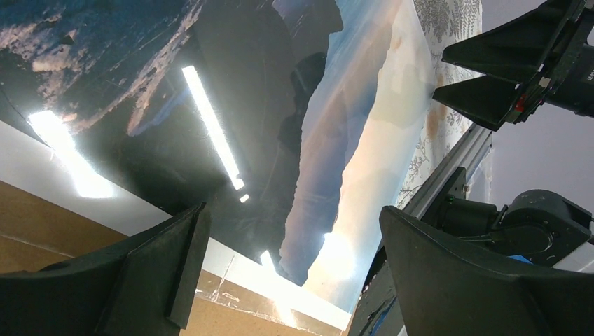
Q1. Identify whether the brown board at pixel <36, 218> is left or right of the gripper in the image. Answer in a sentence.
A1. The brown board at pixel <36, 218> lies to the gripper's left.

